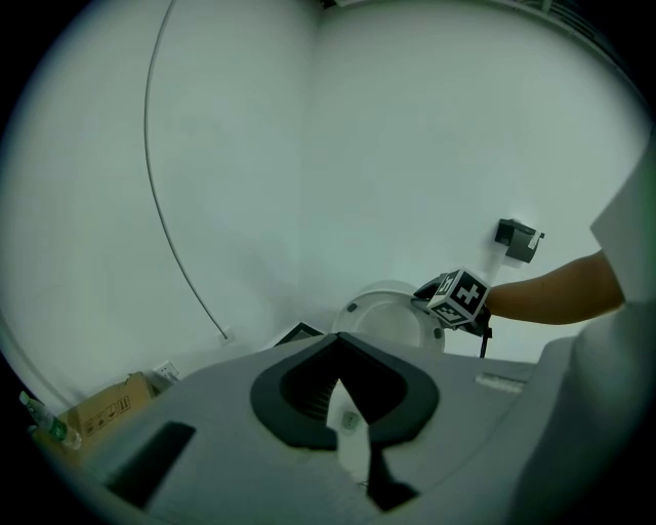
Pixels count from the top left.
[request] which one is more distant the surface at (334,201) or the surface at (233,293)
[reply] The surface at (334,201)
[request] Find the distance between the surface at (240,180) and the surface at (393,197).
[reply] Approx. 663 millimeters
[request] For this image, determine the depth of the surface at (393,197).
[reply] Approx. 630 millimeters
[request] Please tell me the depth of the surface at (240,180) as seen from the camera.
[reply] Approx. 557 millimeters
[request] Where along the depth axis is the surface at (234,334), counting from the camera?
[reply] Approx. 700 millimeters
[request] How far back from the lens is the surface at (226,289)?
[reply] Approx. 623 millimeters
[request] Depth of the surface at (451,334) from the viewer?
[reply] Approx. 655 millimeters
